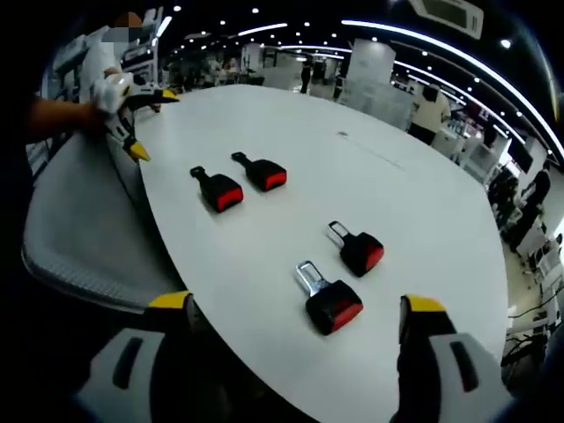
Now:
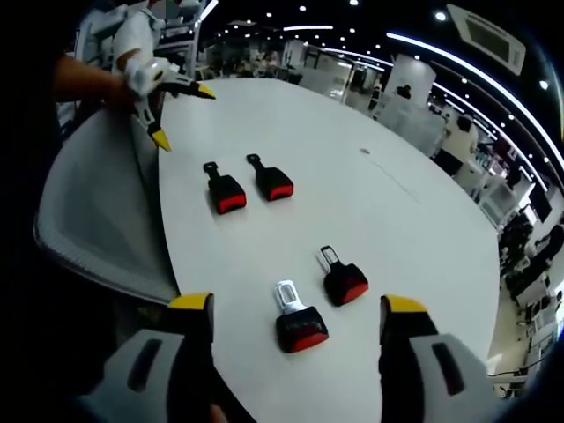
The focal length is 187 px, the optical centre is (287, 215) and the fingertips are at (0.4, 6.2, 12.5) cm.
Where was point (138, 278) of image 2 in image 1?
[143, 287]
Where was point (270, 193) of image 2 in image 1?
[264, 183]
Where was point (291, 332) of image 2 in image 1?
[327, 310]
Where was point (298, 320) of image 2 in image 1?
[330, 296]
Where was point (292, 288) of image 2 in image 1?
[313, 268]
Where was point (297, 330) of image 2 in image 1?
[332, 306]
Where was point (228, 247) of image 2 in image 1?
[234, 241]
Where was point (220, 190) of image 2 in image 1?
[214, 189]
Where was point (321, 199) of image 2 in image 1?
[314, 182]
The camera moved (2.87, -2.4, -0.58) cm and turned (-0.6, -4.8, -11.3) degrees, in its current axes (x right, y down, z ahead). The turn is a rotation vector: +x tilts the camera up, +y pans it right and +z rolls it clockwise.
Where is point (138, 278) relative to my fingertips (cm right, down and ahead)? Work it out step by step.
Match in image 1: (143, 287)
Lens distortion: too large to triangulate
Estimated depth ≈ 15.3 cm
Right of the camera ≈ -16.9 cm
Down from the camera ≈ 7.1 cm
Offset = (right, down, depth) − fingertips = (-16.9, 7.1, 15.3) − (0.4, 6.2, 12.5) = (-17.3, 0.9, 2.8) cm
Between the fingers? no
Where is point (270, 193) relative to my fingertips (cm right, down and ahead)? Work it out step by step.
Match in image 1: (264, 183)
Lens distortion: small
With the camera's turn undone = (264, 183) rotated by (0.6, 4.8, 11.3) degrees = (287, 179)
Parallax in x = 287 − 270 = 17 px
Pixels from centre = 287 − 287 = 0 px
Depth = (focal length × move right − pixels from centre × move ahead) / parallax = (187 × 2.87 − 0 × (-0.58)) / 17 = (536.69 − 0) / 17 = 536.69 / 17 = 31.6 cm
Right of the camera ≈ -3.0 cm
Down from the camera ≈ -3.8 cm
Offset = (right, down, depth) − fingertips = (-3.0, -3.8, 31.6) − (0.4, 6.2, 12.5) = (-3.4, -10.0, 19.1) cm
Between the fingers? no
